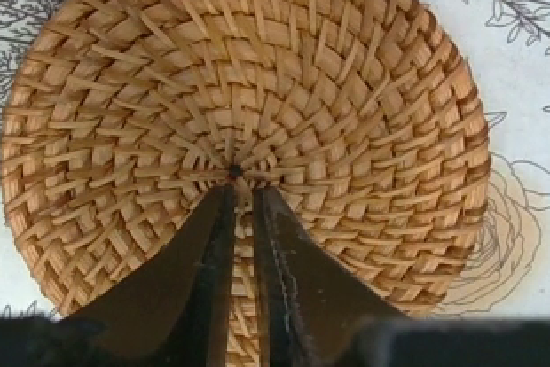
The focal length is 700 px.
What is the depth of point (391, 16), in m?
0.143
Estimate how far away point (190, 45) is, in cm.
14.4
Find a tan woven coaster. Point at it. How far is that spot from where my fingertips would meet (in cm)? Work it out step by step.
Where the fingertips would meet: at (242, 203), depth ≈ 14.9 cm
Tan woven coaster: at (258, 50), depth ≈ 14.5 cm
Forward = object depth − fingertip depth = 14.5 − 14.9 = -0.4 cm
Right of the fingertips ≈ 0.3 cm
Down from the fingertips ≈ -3.2 cm
Distance = √(forward² + right² + down²) = √((-0.4)² + 0.3² + (-3.2)²) = 3.2 cm
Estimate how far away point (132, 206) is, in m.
0.153
